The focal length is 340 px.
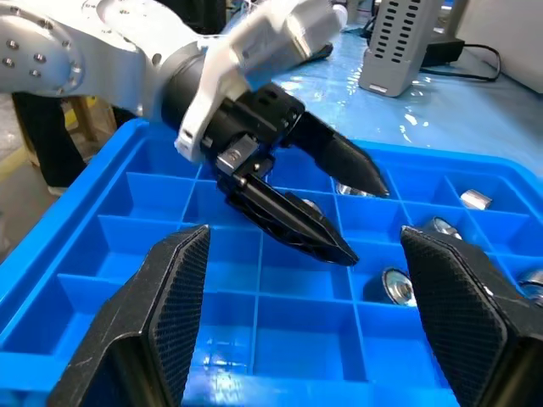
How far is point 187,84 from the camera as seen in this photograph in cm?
18.1

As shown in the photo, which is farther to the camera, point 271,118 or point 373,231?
point 373,231

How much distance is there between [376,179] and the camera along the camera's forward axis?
8.04 inches

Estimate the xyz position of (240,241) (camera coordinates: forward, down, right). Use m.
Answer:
(0.220, 0.023, -0.017)

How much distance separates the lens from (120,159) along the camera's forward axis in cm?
25.7

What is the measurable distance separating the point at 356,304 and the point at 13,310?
170 millimetres

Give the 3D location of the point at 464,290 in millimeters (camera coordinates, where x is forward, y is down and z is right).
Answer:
(71, 18, 42)

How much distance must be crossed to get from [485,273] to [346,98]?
1.669 feet

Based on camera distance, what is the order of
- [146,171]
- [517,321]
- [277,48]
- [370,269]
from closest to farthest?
[517,321], [277,48], [370,269], [146,171]

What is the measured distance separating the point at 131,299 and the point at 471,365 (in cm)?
7.1

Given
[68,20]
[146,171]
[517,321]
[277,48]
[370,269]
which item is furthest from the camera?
[146,171]

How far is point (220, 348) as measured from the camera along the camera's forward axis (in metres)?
0.187

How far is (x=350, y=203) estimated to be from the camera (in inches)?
10.13

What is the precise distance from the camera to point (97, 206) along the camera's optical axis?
0.220 meters

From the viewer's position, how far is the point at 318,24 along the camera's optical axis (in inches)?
5.46

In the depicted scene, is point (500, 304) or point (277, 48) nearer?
point (500, 304)

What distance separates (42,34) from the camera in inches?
6.56

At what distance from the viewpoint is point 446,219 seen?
26.3cm

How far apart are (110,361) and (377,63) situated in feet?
1.980

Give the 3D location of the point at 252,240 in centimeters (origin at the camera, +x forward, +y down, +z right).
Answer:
(22.0, 2.3, -0.9)

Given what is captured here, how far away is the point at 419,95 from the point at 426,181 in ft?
1.192

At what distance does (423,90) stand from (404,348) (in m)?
0.555
